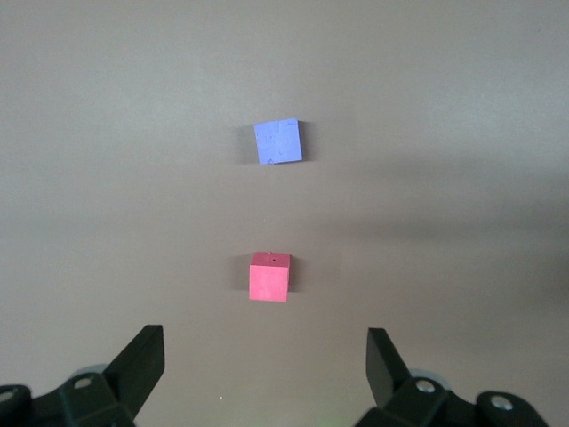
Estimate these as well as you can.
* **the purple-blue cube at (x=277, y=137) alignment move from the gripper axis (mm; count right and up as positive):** [-4, 147]
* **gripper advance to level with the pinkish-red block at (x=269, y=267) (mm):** 369
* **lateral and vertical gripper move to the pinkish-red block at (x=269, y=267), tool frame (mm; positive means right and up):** [-17, -48]
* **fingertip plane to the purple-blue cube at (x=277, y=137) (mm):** 341
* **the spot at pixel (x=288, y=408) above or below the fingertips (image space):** below
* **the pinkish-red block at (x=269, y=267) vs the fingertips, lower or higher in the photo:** higher
